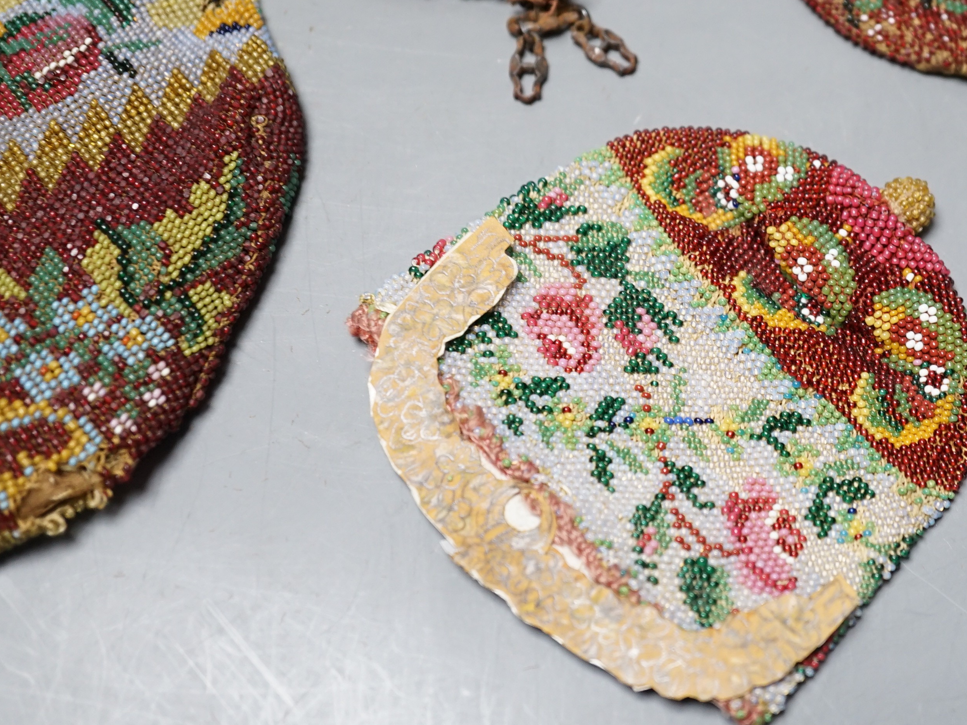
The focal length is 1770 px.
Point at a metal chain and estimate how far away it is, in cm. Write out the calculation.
Position in the image: (552, 26)
Edge pixels: (515, 49), (624, 41)
Span in pixels = sqrt((624 - 515)**2 + (49 - 41)**2) = 109 px
True span ~ 2.4 cm
Depth = focal length * true span / span in pixels = 1770 * 2.4 / 109 = 39.0 cm
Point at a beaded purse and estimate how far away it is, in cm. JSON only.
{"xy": [680, 403], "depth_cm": 35.5}
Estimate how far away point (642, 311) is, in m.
0.359
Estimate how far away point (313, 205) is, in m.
0.372
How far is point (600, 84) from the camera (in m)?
0.386
